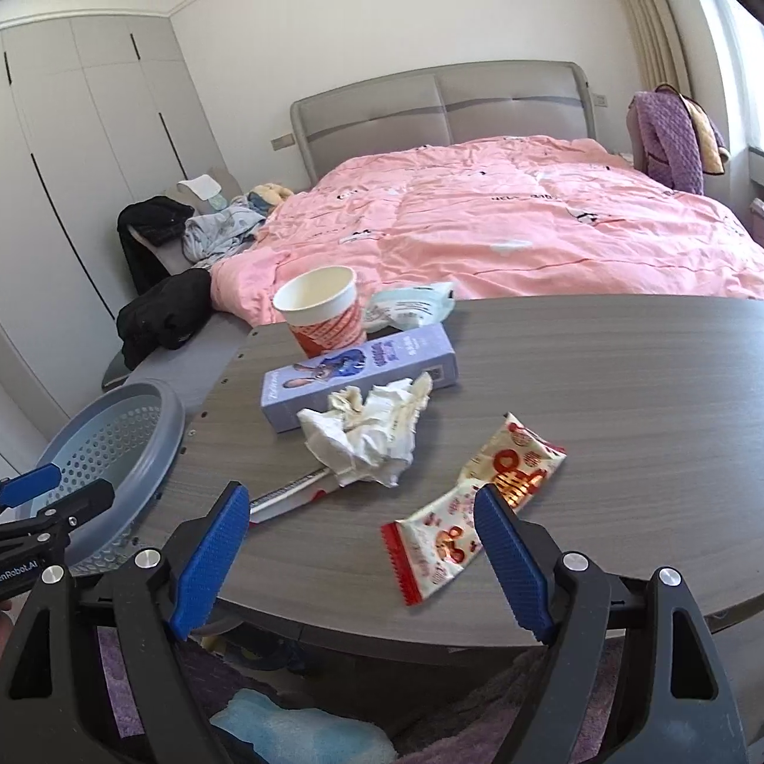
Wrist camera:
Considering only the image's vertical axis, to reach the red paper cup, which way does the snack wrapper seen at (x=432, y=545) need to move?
up
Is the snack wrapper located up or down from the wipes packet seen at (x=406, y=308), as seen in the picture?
down
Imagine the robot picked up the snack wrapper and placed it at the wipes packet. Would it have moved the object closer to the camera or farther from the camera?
farther
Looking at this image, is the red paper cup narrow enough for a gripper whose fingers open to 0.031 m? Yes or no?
no
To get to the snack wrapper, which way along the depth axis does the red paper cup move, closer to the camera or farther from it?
closer
